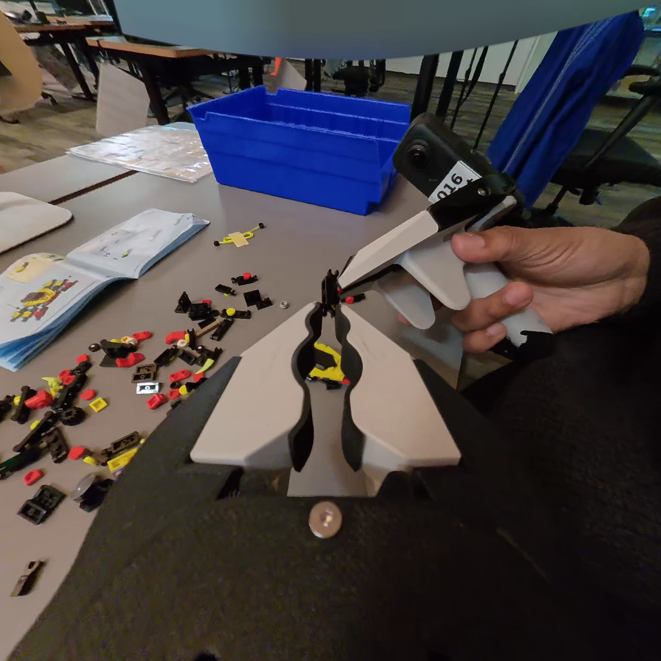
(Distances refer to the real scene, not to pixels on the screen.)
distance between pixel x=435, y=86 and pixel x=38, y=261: 568 cm
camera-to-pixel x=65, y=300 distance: 26 cm
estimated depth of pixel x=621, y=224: 21 cm
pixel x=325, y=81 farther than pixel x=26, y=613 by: 391 cm
